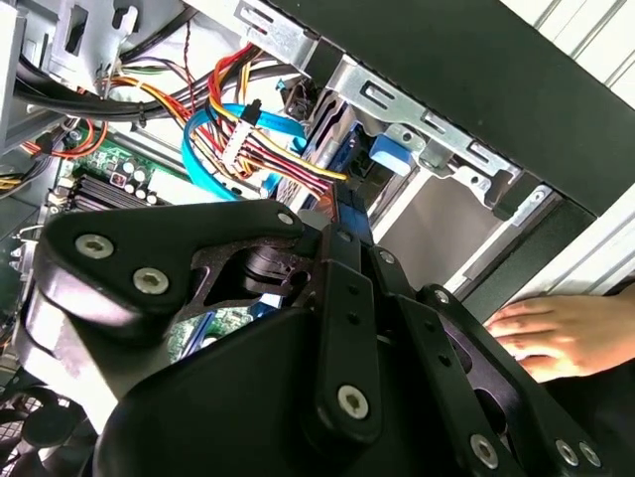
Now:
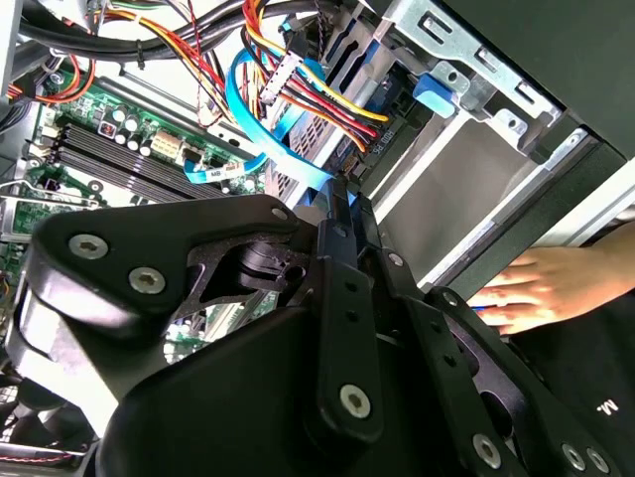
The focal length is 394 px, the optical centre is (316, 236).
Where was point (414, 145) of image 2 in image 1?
[381, 199]
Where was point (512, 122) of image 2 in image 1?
[474, 179]
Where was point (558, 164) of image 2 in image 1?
[525, 220]
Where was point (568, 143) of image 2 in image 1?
[532, 199]
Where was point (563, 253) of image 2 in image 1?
[582, 303]
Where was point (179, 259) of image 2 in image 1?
on the gripper
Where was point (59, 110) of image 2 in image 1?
[76, 163]
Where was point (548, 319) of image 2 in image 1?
[572, 373]
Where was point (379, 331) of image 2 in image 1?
on the gripper
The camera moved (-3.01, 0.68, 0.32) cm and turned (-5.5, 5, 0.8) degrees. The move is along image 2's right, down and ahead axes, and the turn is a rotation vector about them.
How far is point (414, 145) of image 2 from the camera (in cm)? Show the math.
Match in image 1: (381, 199)
Lens distortion: small
Corrected for the turn = (381, 199) rotated by (5.5, -5, -0.8) degrees = (346, 160)
Shift in x = 346 − 414 = -68 px
Pixels from centre = 346 − 316 = 30 px
Depth = (focal length × move right − pixels from centre × move ahead) / shift = (394 × (-3.01) − 30 × 0.32) / (-68) = (-1185.94 − 9.6) / (-68) = -1195.54 / (-68) = 17.6 cm
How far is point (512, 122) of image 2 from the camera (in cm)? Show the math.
Match in image 1: (474, 179)
Lens distortion: small
Corrected for the turn = (474, 179) rotated by (5.5, -5, -0.8) degrees = (437, 140)
Shift in x = 437 − 512 = -75 px
Pixels from centre = 437 − 316 = 121 px
Depth = (focal length × move right − pixels from centre × move ahead) / shift = (394 × (-3.01) − 121 × 0.32) / (-75) = (-1185.94 − 38.72) / (-75) = -1224.66 / (-75) = 16.3 cm
